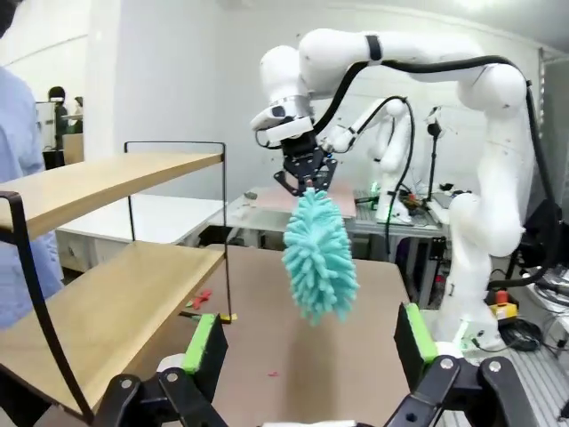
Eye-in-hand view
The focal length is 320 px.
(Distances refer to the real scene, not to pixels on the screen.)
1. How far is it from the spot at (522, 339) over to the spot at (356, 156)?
roughly 2759 mm
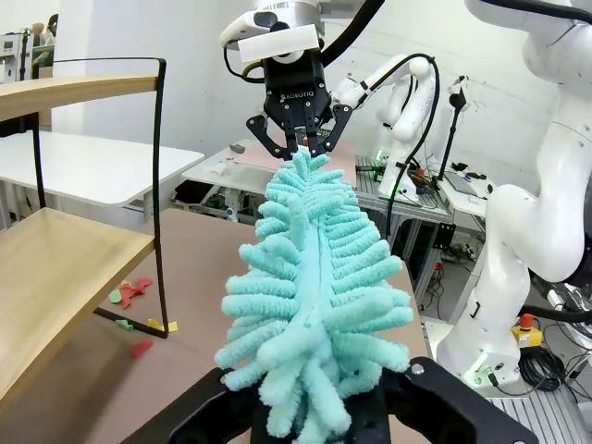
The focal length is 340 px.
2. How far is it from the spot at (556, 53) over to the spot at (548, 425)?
roughly 724 mm
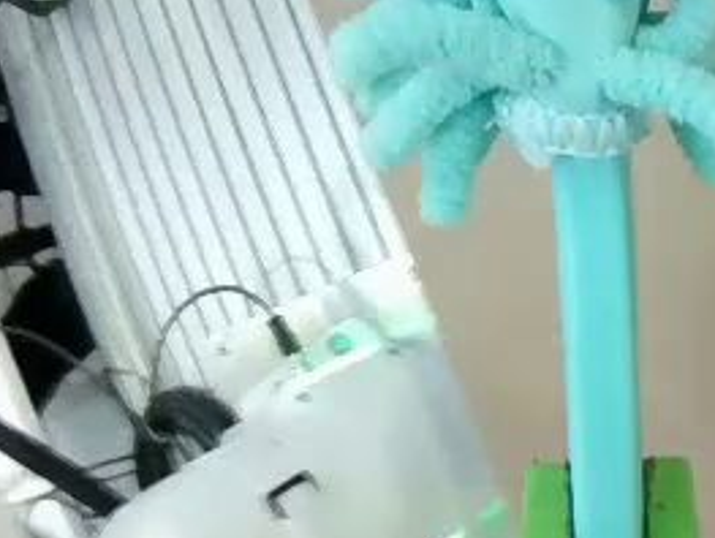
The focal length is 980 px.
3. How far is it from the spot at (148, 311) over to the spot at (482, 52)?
roughly 762 mm
